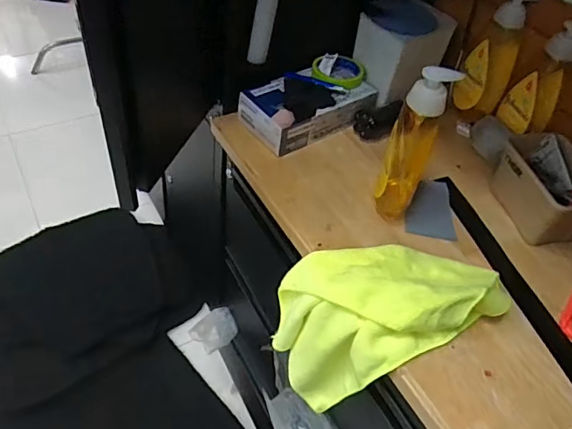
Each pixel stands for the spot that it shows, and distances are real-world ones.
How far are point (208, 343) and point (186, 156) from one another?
0.574 m

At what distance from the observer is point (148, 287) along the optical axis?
1.477 metres

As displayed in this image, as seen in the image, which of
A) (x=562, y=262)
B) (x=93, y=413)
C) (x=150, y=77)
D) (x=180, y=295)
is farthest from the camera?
(x=180, y=295)

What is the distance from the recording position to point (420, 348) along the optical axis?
0.590 metres

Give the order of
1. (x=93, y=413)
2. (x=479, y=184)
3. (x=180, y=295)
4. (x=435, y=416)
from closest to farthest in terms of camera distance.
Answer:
1. (x=435, y=416)
2. (x=479, y=184)
3. (x=93, y=413)
4. (x=180, y=295)

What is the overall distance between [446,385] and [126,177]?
18.96 inches

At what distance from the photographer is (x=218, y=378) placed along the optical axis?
52.56 inches

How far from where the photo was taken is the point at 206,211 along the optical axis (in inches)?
57.55

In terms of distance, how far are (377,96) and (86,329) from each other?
1.058 metres

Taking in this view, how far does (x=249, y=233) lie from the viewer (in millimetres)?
933

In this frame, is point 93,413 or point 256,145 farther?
point 93,413

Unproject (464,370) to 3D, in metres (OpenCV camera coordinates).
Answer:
(0.216, 0.190, 0.588)

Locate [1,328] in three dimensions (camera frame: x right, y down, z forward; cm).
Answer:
(-81.2, 32.5, 135.6)

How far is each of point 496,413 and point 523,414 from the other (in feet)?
0.105

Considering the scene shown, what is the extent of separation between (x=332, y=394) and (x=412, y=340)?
17.4 cm

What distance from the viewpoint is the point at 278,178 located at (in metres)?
0.781

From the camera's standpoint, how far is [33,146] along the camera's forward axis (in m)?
1.666

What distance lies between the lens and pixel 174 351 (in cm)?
138.5

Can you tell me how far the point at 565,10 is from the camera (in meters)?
0.756

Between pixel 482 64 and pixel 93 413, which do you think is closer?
pixel 482 64

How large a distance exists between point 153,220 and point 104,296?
30.8 cm

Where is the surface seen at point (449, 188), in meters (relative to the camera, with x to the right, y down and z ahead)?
(0.272, -0.043, 0.807)
